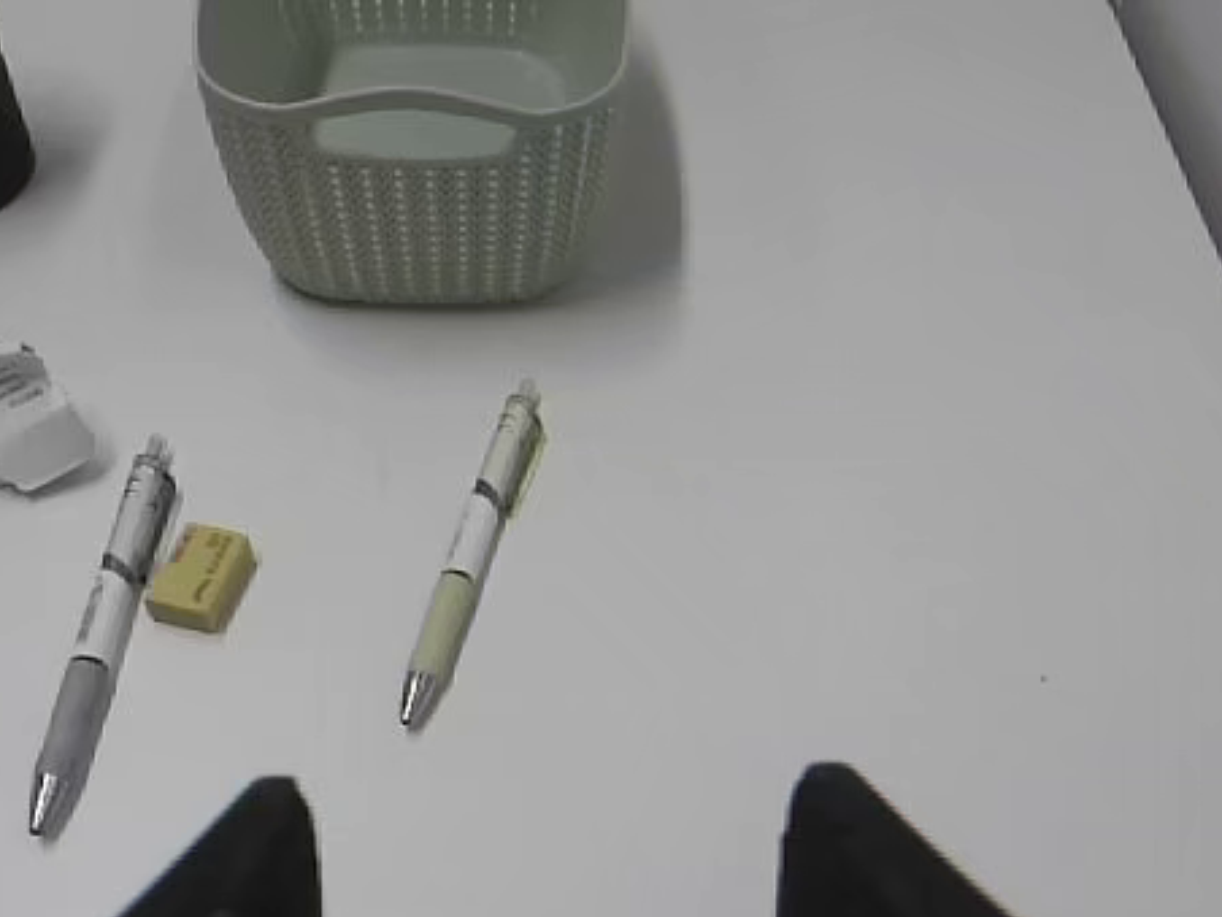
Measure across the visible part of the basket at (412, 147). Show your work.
Actual span ≈ 12.9 cm
Edge pixels: (220, 152), (604, 152)
Span in pixels = 604 - 220 = 384 px
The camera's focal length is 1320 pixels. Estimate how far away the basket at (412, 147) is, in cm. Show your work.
Depth = focal length · actual span / span in pixels = 1320 · 12.9 / 384 = 44.3 cm
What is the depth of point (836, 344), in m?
0.49
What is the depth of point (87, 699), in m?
0.38
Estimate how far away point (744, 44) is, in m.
0.61
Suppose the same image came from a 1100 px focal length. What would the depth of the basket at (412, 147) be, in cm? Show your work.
Depth = focal length · actual span / span in pixels = 1100 · 12.9 / 384 = 37.0 cm
